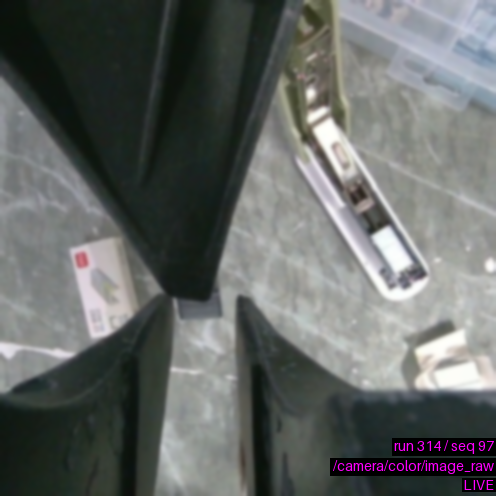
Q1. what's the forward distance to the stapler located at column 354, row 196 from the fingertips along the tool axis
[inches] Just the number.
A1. 3.5

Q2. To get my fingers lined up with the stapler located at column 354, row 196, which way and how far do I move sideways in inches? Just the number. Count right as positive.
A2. 2.9

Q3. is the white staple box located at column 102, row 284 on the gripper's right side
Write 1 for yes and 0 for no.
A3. 0

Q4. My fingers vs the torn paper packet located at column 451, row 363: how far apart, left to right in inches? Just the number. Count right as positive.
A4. 5.4

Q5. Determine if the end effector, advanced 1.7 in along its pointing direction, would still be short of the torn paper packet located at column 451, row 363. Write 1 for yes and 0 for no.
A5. 0

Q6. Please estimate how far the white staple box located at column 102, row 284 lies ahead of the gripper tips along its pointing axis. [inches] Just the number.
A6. 2.5

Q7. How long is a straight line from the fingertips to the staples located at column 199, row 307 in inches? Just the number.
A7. 0.7

